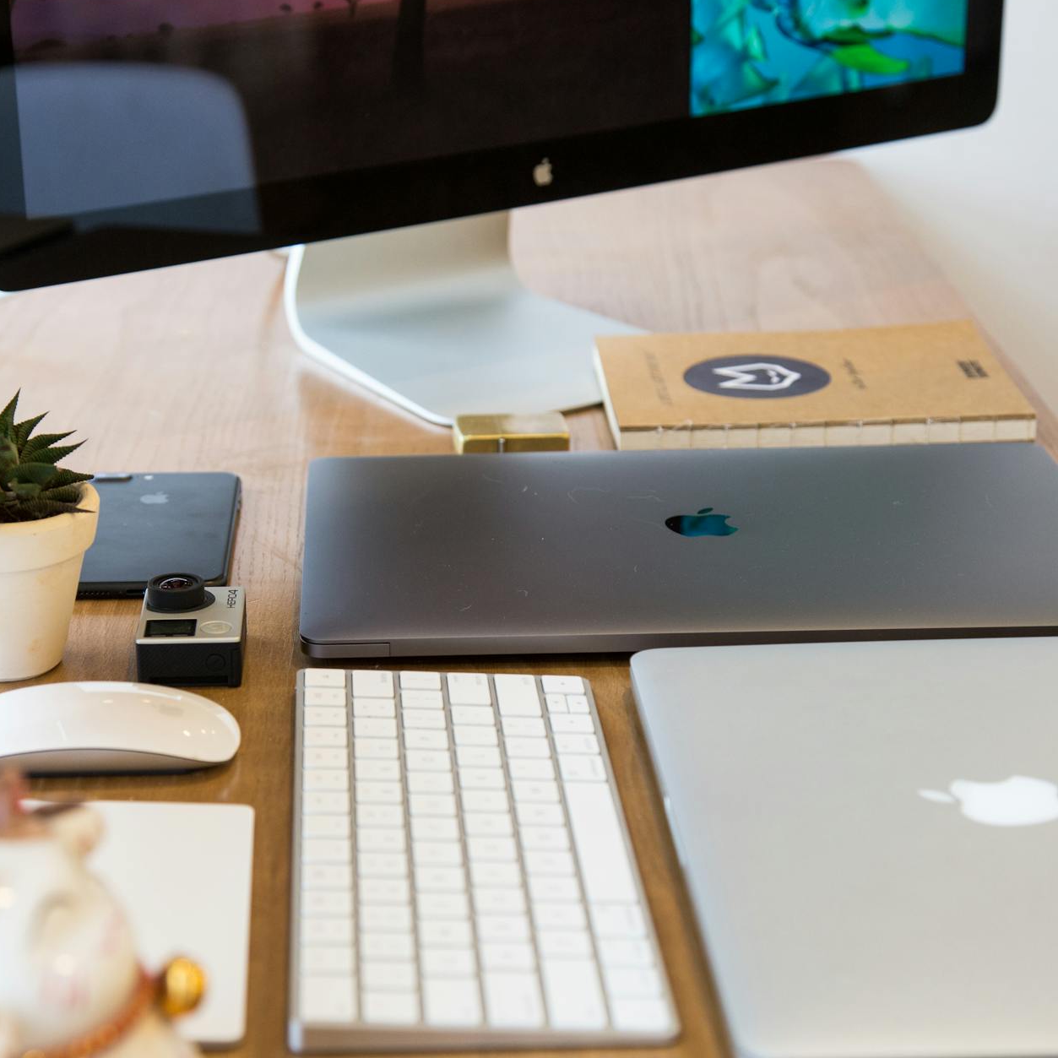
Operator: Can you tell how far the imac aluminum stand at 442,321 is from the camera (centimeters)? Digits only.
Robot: 110.7
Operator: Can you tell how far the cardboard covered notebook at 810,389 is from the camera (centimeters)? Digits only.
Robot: 99.3
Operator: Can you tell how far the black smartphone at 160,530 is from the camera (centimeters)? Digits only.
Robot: 89.3
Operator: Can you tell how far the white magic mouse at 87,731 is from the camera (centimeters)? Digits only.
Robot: 73.7
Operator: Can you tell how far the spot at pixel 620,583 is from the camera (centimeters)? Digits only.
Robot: 82.3
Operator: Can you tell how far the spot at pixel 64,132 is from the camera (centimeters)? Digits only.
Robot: 86.0
